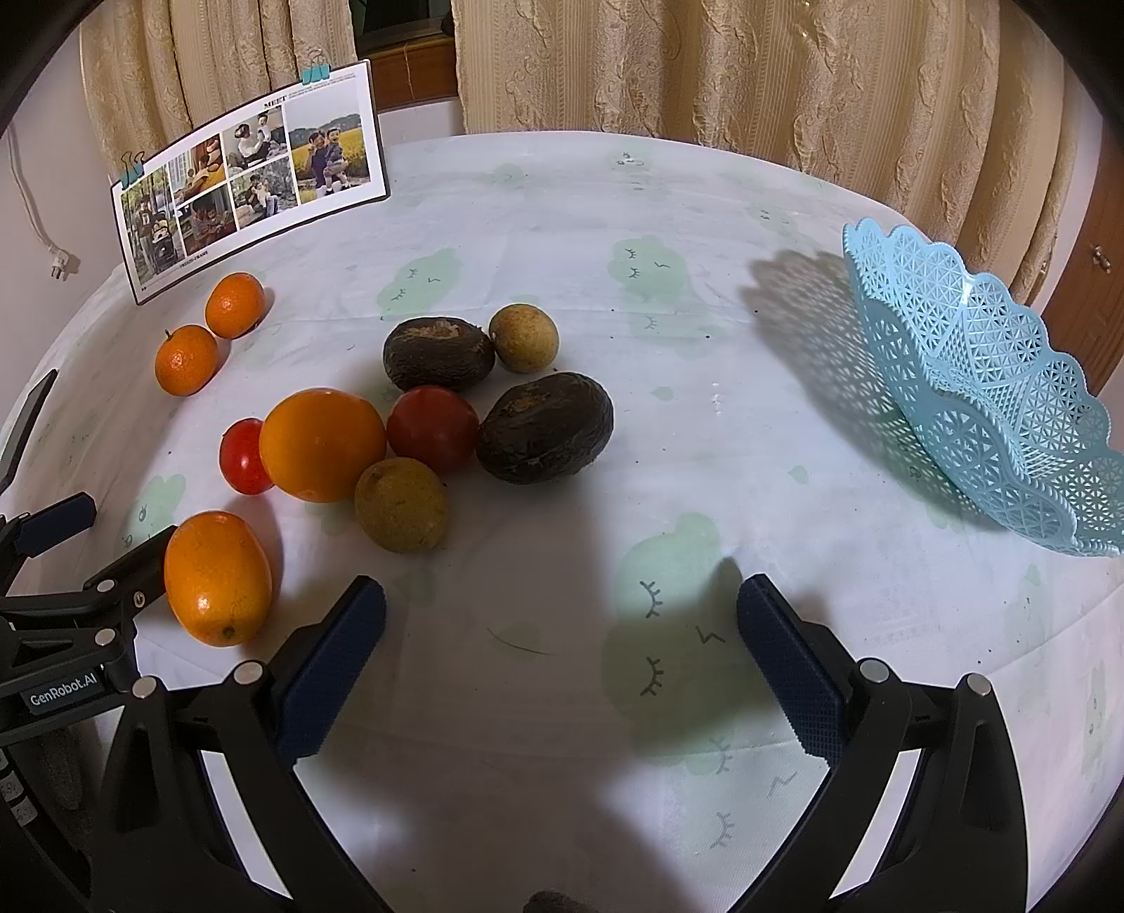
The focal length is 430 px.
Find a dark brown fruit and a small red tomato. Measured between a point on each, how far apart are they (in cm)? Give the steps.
Dark brown fruit: at (548, 426), depth: about 11.5 cm
Small red tomato: at (239, 461), depth: about 12.0 cm
Gap across the image: about 10.7 cm
Depth gap = 12.0 - 11.5 = 0.5 cm
Distance = sqrt(gap across the image^2 + depth gap^2) = sqrt(10.7^2 + 0.5^2) = 10.7 cm
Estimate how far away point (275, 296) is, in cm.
21.8
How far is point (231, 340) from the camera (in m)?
0.194
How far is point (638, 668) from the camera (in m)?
0.101
